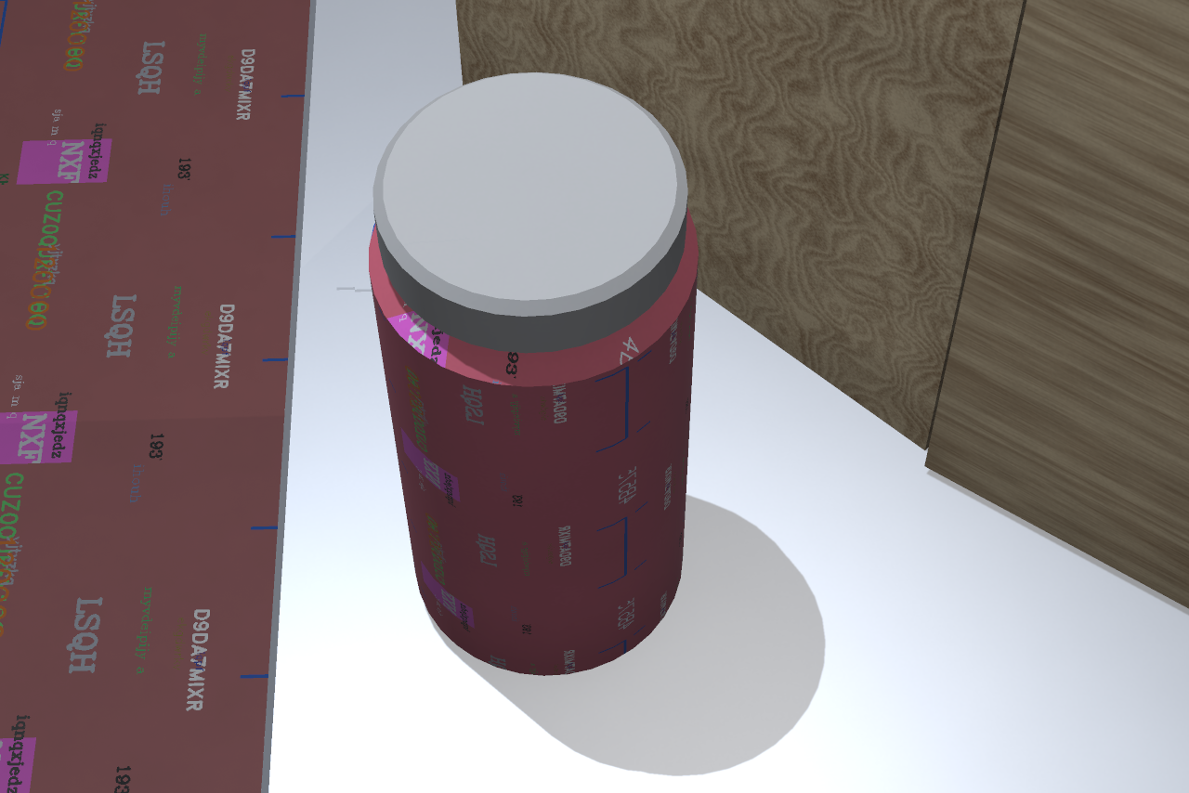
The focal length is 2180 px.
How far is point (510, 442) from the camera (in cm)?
40.7
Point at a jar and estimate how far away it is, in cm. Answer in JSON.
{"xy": [539, 364], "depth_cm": 39.1}
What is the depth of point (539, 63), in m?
0.54
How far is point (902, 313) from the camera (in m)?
0.49
